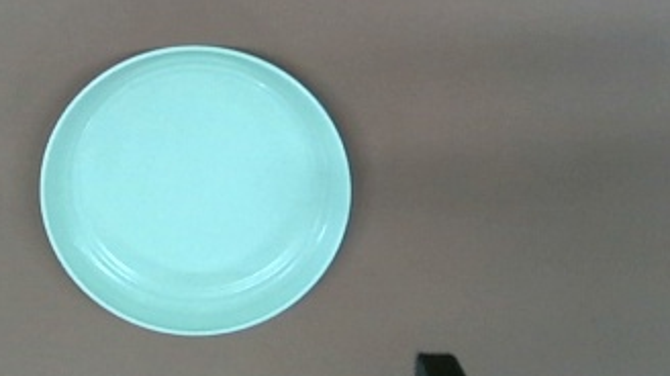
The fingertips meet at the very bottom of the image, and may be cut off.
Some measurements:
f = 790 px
forward TCP travel left to the blue plate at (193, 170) (centimetres): 35.6
